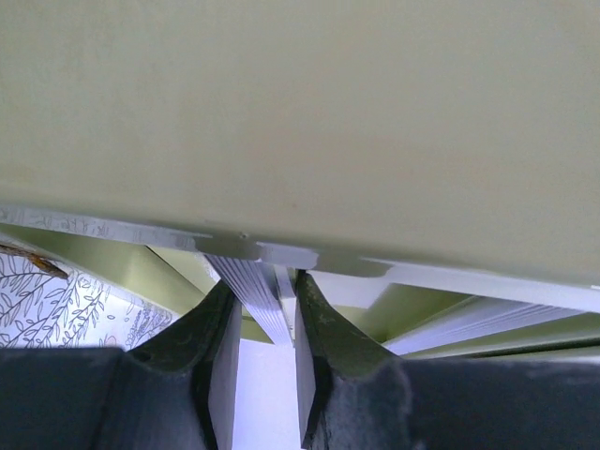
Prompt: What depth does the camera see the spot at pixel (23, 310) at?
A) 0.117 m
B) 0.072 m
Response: A

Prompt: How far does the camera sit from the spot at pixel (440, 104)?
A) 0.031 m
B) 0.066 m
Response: B

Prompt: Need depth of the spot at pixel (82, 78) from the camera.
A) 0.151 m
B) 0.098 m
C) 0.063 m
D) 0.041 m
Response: C

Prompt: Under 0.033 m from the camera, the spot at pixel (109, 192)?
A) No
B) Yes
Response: A

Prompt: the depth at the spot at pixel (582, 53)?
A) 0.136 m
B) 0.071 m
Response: B

